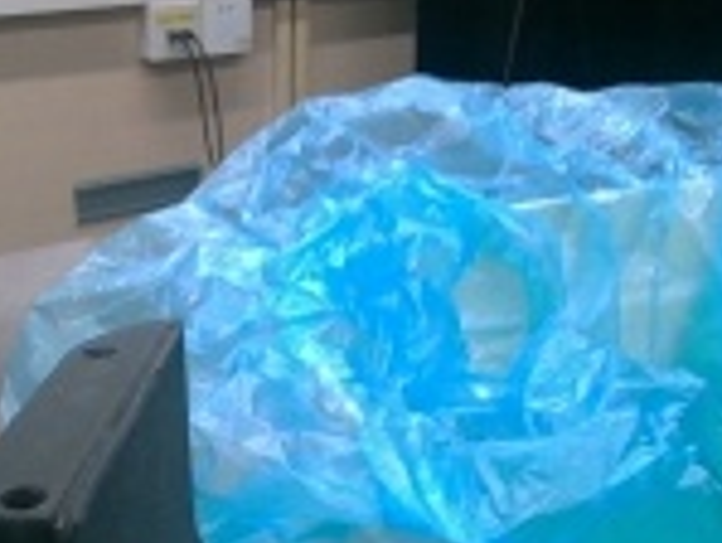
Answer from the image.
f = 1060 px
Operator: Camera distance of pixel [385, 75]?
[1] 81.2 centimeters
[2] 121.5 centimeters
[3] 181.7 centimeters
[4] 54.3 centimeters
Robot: [3]
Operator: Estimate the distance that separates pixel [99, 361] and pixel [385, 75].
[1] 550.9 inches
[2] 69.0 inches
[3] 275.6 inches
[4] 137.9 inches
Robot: [2]
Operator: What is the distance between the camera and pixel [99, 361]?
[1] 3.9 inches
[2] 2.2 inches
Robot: [1]
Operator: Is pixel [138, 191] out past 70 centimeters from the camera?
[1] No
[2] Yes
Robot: [2]
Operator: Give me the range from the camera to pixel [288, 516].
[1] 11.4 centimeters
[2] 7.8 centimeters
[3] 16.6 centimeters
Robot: [1]
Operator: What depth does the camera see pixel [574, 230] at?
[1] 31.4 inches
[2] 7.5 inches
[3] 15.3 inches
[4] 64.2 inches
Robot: [2]
